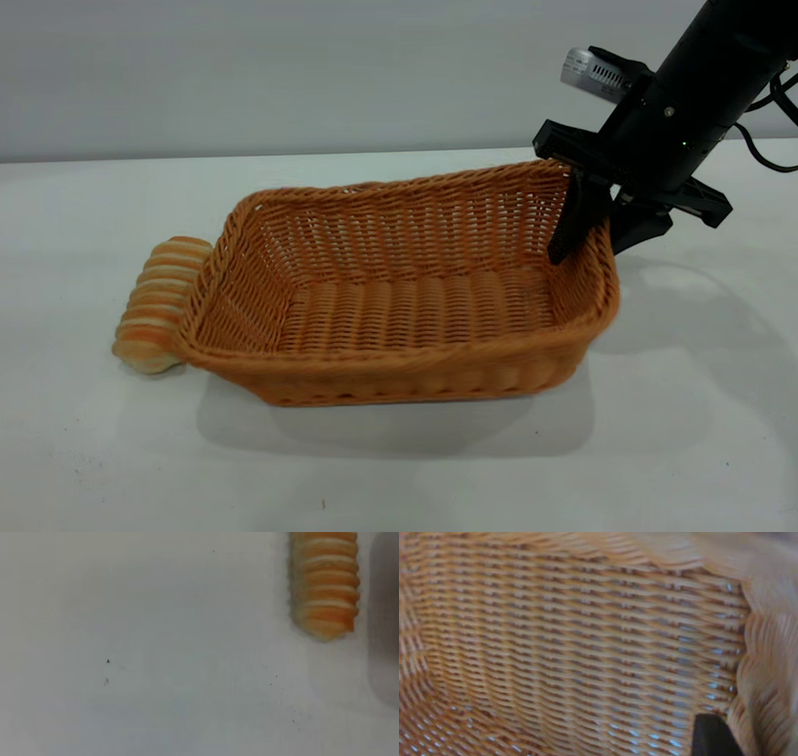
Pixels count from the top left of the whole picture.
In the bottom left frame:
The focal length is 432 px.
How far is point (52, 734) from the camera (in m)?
0.425
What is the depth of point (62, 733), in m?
0.425
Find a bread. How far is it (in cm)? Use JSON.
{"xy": [324, 577], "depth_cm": 41.7}
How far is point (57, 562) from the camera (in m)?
0.464
